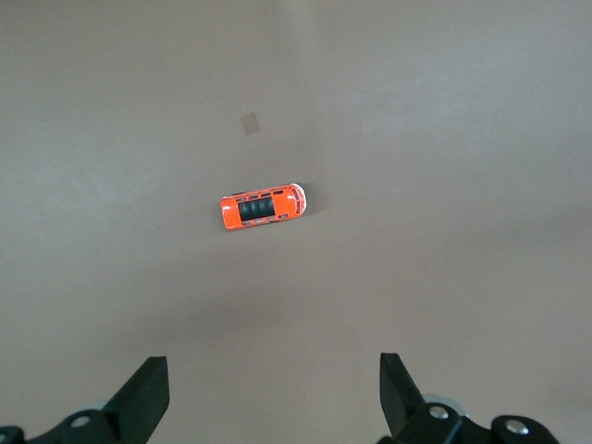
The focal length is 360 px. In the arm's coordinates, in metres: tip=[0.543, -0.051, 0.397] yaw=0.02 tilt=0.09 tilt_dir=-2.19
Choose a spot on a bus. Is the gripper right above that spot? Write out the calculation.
Bus: at (263, 204)
Spot straight below the gripper: (306, 223)
Error right in the picture ≈ -0.058 m
Error up in the picture ≈ 0.036 m
Picture right, in the arm's axes = (cos(yaw), sin(yaw)) = (cos(0.02), sin(0.02)) = (1.000, 0.020)
Picture up, in the arm's axes = (-sin(yaw), cos(yaw)) = (-0.020, 1.000)
Move = error right * picture right + error up * picture up = -0.058 * (1.000, 0.020) + 0.036 * (-0.020, 1.000) = (-0.059, 0.035) m
Goal = tip + move = (0.543, -0.051) + (-0.059, 0.035) = (0.484, -0.016) m
Distance to move = sqrt((-0.059)^2 + 0.035^2) = 0.069 m
Lined up (within 0.02 m)? 0.069 >= 0.02, so no
